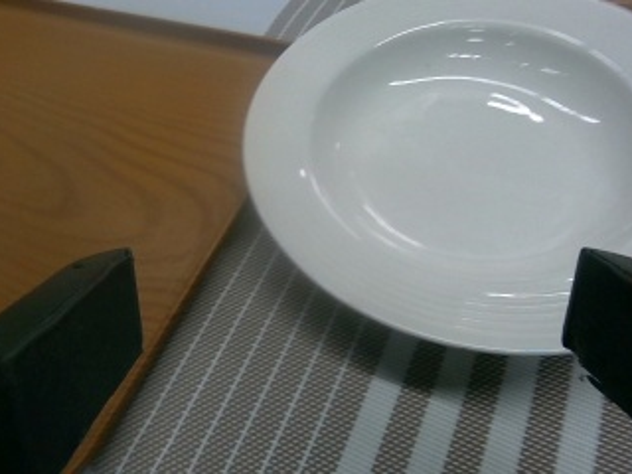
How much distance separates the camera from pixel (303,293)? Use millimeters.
It's 193 millimeters away.
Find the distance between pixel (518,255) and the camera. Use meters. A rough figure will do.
Estimated at 0.19 meters.
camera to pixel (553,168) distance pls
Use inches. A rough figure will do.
Approximately 8 inches.
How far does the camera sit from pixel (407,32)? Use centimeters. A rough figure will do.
24 centimeters.
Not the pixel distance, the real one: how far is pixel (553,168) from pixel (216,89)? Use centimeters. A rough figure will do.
Looks like 20 centimeters.
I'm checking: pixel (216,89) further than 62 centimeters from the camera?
No
